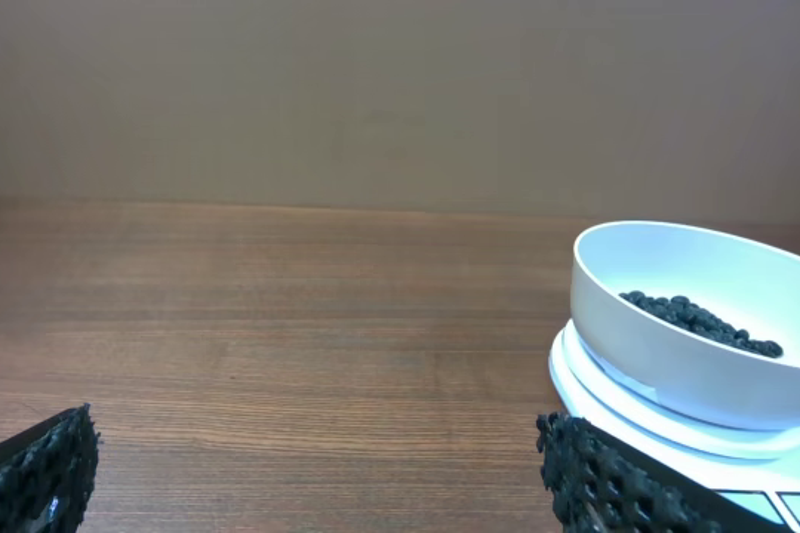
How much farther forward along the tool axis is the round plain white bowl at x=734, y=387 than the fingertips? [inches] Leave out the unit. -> 4.6
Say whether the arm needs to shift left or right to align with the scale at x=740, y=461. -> right
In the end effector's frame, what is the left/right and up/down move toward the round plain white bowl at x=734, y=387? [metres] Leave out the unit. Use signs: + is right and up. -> [0.201, -0.085]
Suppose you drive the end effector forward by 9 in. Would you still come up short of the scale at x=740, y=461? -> no
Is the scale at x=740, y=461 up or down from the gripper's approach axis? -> down
